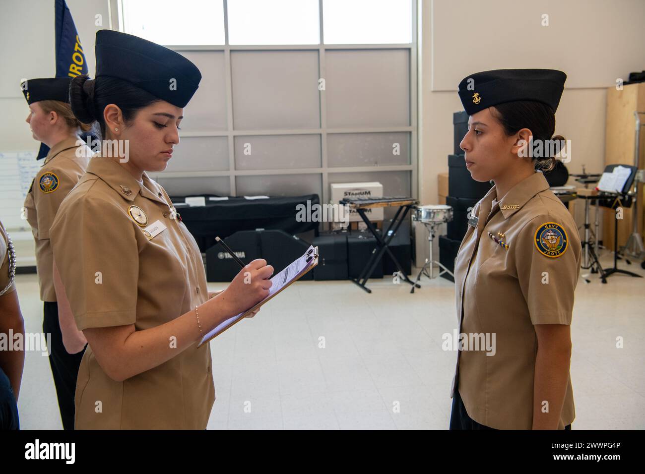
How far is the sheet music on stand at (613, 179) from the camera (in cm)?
589.5
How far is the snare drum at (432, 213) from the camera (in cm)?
548.4
